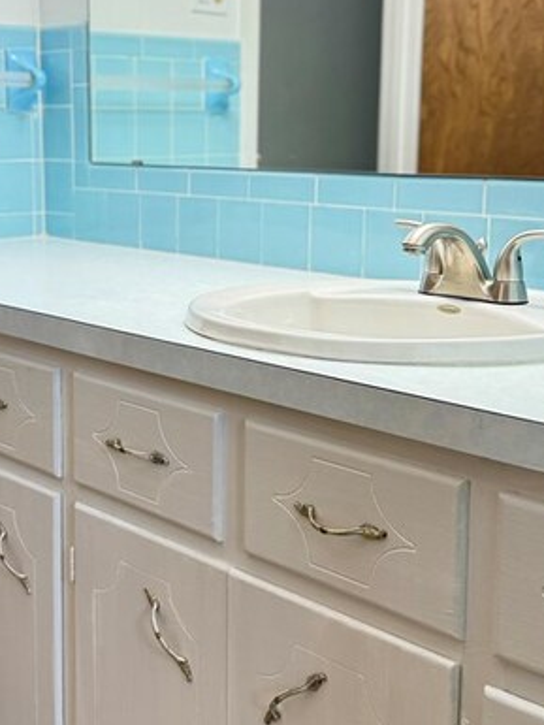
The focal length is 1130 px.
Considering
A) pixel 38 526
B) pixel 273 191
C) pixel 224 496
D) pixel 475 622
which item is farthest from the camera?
pixel 273 191

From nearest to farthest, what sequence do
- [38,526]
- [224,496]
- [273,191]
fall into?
1. [224,496]
2. [38,526]
3. [273,191]

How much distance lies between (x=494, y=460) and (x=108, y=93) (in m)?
1.47

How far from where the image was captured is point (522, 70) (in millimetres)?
1524

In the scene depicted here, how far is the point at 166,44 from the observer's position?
2.06m

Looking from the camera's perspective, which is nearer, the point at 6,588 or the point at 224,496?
the point at 224,496

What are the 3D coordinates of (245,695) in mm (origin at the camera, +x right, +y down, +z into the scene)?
(-30, 352, 1222)

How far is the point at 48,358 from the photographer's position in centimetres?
144

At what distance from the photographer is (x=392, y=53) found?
1667 millimetres

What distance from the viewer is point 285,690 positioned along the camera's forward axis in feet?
3.85

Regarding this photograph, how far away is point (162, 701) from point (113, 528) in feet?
0.68

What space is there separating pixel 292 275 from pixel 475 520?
2.78ft

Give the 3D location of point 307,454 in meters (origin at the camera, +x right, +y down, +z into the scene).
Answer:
(0.03, 0.09, 1.11)

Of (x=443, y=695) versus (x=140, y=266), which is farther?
(x=140, y=266)

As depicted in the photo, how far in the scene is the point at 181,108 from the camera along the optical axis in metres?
2.04

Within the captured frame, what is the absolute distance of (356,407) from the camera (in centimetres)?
103

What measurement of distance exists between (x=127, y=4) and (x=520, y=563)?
60.2 inches

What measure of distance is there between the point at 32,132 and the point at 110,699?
1.33 meters

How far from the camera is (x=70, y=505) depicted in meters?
1.44

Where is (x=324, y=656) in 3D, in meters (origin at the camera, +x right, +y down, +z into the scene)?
(0.05, 0.28, 1.13)

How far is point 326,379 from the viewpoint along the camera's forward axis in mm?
1059

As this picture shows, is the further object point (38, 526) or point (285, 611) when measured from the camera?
point (38, 526)

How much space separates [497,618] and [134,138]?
1.41m
